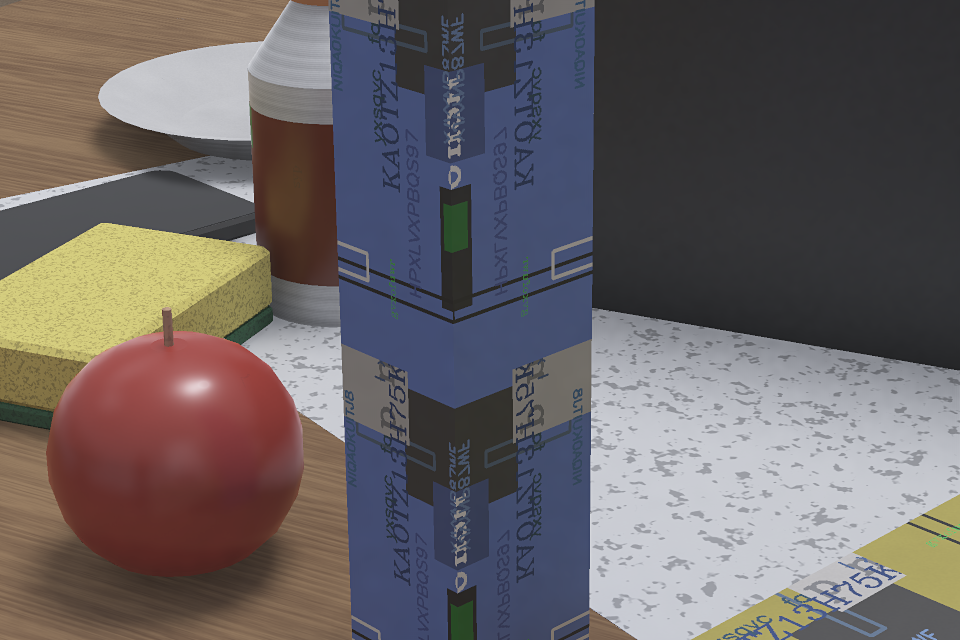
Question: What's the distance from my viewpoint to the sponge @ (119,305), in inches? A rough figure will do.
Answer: 28

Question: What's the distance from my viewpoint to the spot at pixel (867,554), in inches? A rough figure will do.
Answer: 21

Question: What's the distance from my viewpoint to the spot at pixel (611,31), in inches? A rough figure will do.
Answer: 29

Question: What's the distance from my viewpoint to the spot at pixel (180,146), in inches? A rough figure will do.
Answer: 37

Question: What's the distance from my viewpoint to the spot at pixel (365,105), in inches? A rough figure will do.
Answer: 19

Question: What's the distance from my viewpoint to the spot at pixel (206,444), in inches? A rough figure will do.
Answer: 22

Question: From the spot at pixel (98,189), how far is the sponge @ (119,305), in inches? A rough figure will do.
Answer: 7

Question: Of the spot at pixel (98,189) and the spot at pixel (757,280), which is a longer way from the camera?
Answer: spot at pixel (98,189)

